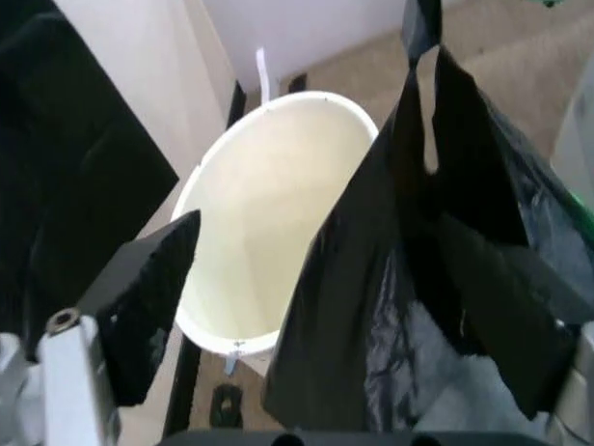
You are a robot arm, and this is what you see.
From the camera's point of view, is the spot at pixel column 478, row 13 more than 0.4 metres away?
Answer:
Yes
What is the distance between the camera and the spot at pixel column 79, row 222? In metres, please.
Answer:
About 0.38 metres
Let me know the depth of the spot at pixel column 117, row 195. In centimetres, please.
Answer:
About 43 centimetres
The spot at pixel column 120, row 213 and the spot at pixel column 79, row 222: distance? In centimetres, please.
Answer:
About 6 centimetres
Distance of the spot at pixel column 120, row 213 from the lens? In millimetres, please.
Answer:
About 438 millimetres
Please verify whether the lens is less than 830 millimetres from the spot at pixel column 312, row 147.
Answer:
Yes
